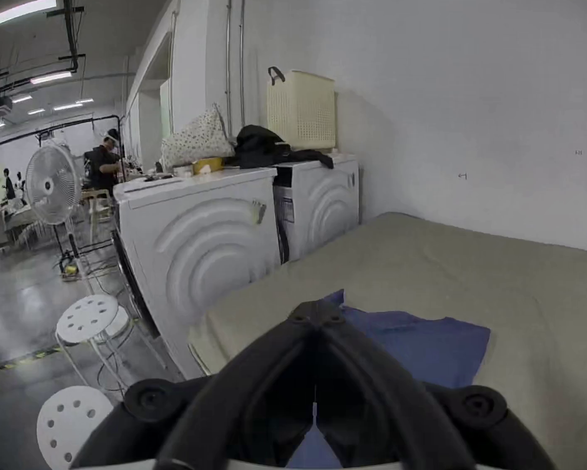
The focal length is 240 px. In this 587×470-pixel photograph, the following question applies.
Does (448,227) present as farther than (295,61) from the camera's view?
No

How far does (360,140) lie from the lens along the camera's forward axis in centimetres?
136.6

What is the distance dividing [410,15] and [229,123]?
4.626 feet

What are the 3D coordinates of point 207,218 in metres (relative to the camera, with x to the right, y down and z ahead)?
(-0.272, -0.046, 0.724)

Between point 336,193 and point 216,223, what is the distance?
0.66 meters

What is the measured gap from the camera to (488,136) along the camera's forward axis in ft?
2.68

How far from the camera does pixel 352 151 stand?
4.714ft

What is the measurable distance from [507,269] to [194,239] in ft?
3.51

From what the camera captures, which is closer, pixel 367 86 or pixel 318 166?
pixel 318 166

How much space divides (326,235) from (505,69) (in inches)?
50.16

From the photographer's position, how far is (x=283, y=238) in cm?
108.2

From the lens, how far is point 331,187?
3.736 feet

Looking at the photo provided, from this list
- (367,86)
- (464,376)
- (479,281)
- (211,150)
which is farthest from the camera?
(367,86)

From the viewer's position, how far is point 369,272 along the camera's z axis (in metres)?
0.76

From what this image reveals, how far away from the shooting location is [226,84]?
144.6cm

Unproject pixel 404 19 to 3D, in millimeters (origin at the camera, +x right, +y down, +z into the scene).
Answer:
(602, -1212, 851)

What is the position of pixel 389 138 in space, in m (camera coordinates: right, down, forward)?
(0.556, -0.561, 1.226)

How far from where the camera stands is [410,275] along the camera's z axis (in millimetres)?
699

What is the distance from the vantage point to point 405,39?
906mm

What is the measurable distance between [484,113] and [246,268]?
130.7cm

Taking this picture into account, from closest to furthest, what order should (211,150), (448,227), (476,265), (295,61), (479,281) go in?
(479,281)
(476,265)
(211,150)
(448,227)
(295,61)

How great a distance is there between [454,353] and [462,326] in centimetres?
9.4
